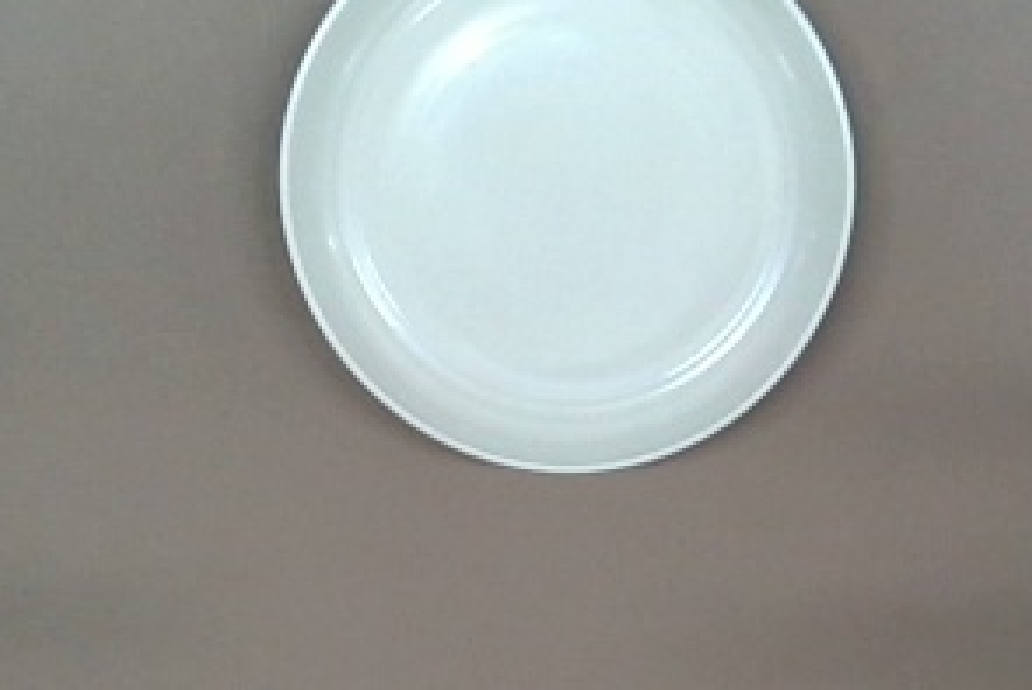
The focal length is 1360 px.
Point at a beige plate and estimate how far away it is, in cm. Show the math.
Pixel: (571, 176)
Endpoints: (281, 180), (855, 180)
Apparent span = 855 - 281 = 574 px
Real span ≈ 19.8 cm
Depth = focal length · real span / apparent span = 1360 · 19.8 / 574 = 46.9 cm
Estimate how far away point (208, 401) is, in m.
0.517
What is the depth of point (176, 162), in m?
0.487
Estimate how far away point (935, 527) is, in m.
0.534
